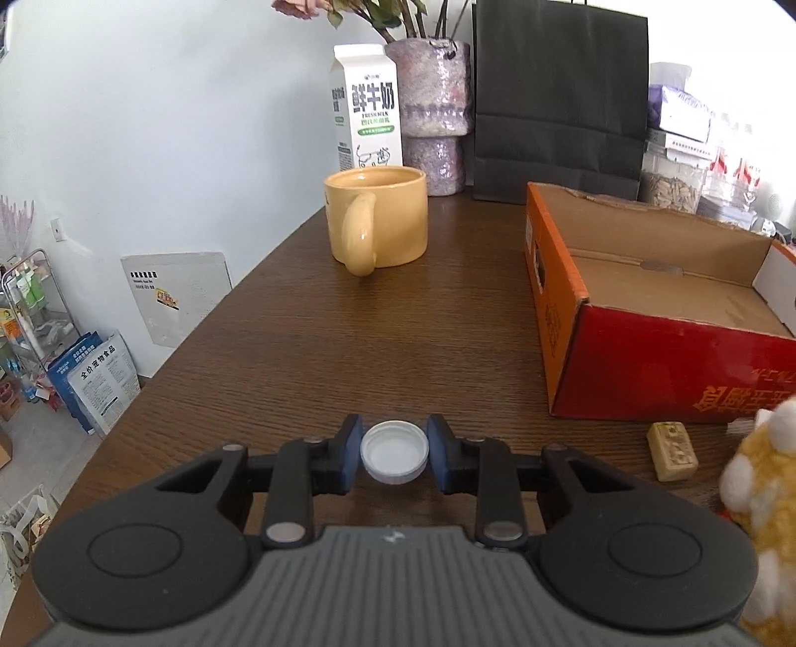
Q: closer one? the white cap located at (393,448) / the yellow mug
A: the white cap
Q: Any idea how wide the yellow mug is?
A: 9.0 cm
